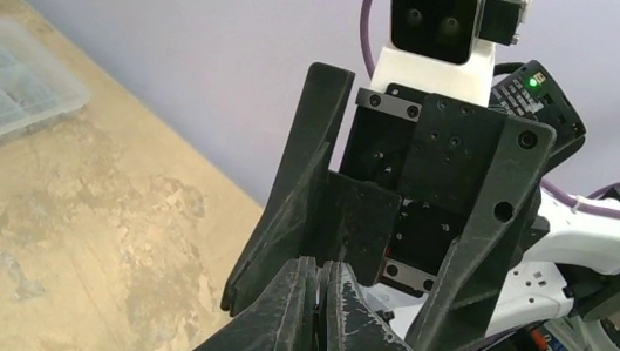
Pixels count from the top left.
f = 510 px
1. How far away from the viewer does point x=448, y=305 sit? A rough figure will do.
Approximately 19 cm.
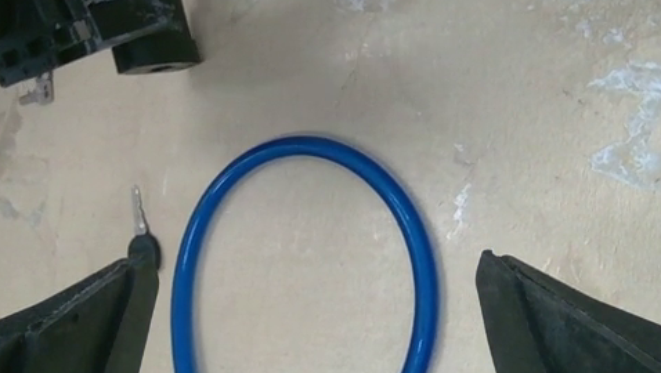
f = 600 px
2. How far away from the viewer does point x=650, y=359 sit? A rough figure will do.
Approximately 8 cm.
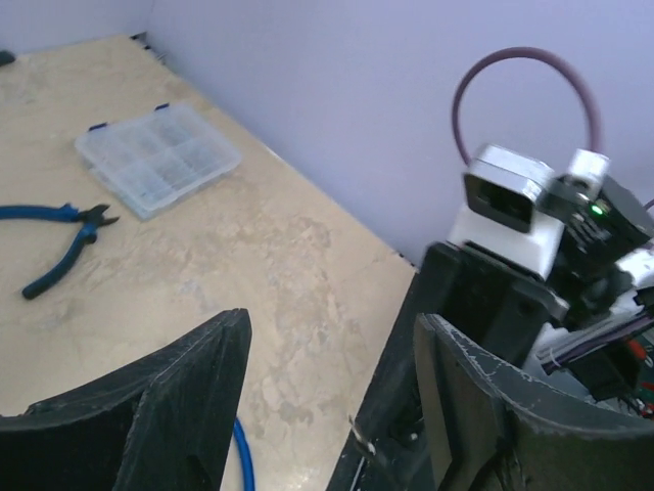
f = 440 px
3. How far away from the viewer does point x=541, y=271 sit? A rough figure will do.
Approximately 24 cm.
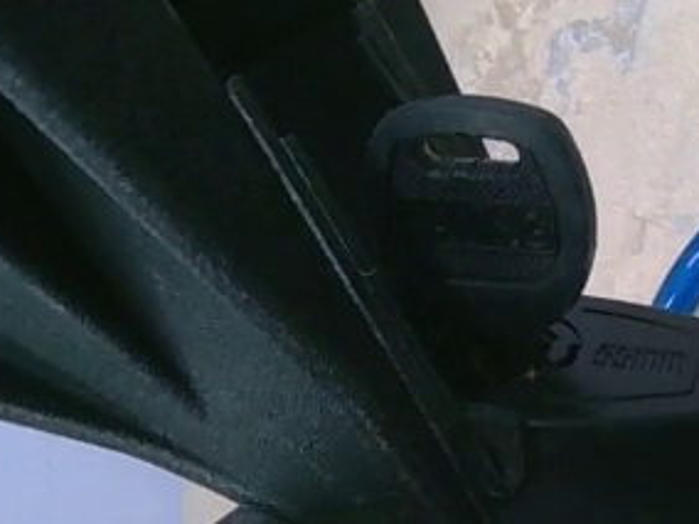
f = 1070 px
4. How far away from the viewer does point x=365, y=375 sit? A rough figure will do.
Approximately 11 cm.
